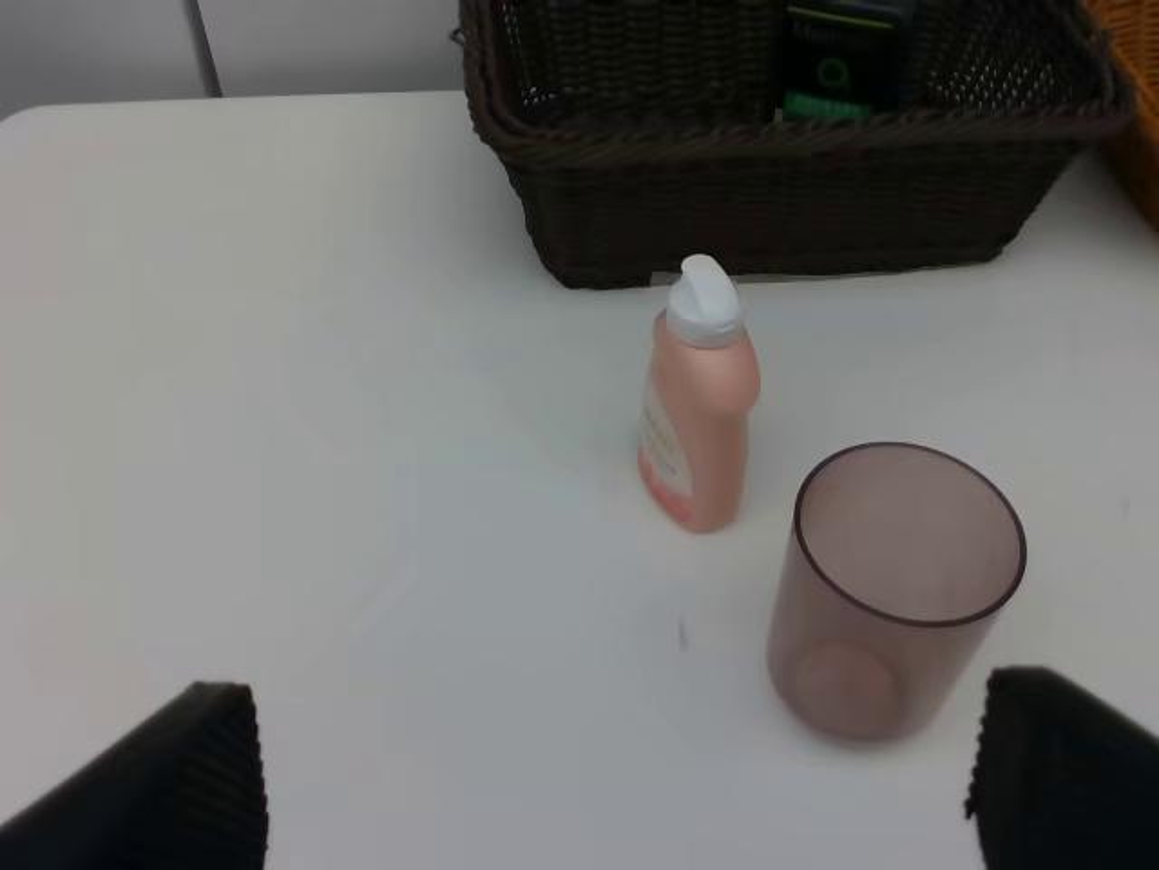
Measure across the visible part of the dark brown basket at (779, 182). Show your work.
Real span ≈ 26.1 cm
Edges: (488, 145), (1087, 145)
Span in pixels = 1087 − 488 = 599 px
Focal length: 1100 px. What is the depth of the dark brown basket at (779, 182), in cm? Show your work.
Distance from the camera = focal length × real span ÷ span in pixels = 1100 × 26.1 ÷ 599 = 47.9 cm
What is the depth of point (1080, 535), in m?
0.465
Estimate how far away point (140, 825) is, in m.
0.086
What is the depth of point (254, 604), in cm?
44.0
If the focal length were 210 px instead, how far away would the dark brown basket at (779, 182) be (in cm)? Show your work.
Distance from the camera = focal length × real span ÷ span in pixels = 210 × 26.1 ÷ 599 = 9.2 cm
